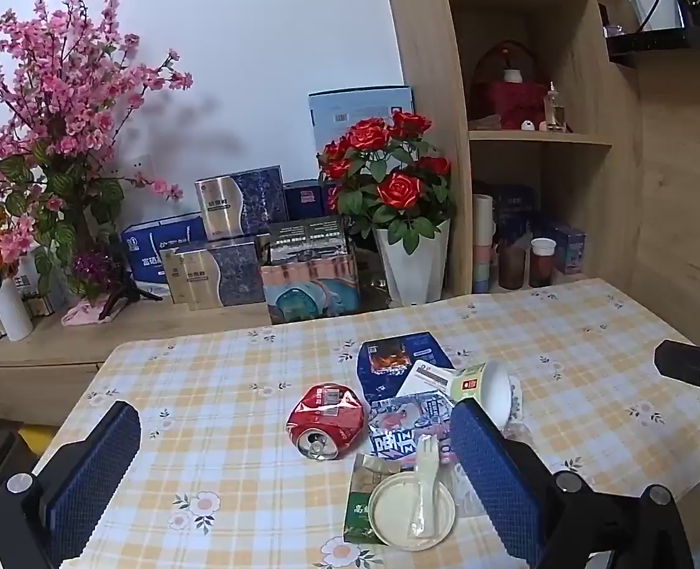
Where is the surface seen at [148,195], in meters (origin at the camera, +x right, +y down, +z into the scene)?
(-0.598, -0.276, 1.016)

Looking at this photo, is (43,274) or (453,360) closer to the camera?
(453,360)

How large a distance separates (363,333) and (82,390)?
74.1 centimetres

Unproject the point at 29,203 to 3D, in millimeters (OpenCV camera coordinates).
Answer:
(-792, -215, 694)

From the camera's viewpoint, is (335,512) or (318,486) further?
(318,486)

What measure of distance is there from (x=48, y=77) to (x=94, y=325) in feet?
2.274

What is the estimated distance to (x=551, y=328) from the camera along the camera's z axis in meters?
0.665

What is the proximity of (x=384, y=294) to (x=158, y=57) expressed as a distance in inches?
36.43

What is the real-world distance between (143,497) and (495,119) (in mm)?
891

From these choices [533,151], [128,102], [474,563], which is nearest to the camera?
[474,563]

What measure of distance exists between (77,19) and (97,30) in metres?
0.255

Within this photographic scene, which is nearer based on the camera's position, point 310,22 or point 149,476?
point 149,476

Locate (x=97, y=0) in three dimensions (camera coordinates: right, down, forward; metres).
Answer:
(-0.719, -0.891, 0.729)

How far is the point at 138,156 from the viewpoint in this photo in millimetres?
968

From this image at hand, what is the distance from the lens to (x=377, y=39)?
3.012 feet

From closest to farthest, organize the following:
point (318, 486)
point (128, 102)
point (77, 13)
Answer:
point (318, 486)
point (77, 13)
point (128, 102)

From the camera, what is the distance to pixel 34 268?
910 mm

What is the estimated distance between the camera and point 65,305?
3.364 ft

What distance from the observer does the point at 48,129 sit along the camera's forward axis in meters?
0.687

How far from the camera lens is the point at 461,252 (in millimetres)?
807

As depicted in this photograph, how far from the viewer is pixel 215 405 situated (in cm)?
54.8

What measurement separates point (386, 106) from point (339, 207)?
0.376 meters

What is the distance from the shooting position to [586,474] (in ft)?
1.177
